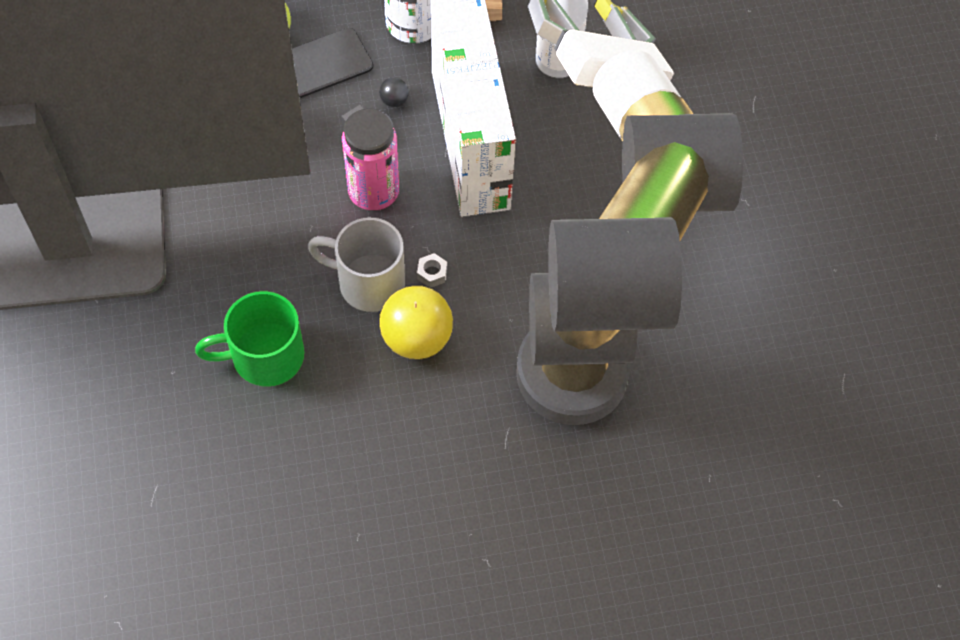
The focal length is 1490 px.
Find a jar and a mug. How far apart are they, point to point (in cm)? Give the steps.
Jar: at (371, 159), depth ≈ 168.5 cm
Mug: at (259, 339), depth ≈ 170.2 cm
Gap across the image ≈ 24.1 cm
Depth gap = 170.2 - 168.5 = 1.7 cm
Total distance = sqrt(gap across the image^2 + depth gap^2) = sqrt(24.1^2 + 1.7^2) = 24.2 cm
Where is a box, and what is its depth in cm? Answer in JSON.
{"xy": [472, 106], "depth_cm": 167.5}
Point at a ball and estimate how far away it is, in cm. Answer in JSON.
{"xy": [393, 92], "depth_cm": 182.6}
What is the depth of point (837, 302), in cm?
174.2
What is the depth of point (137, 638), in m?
1.547
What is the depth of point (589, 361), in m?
1.554
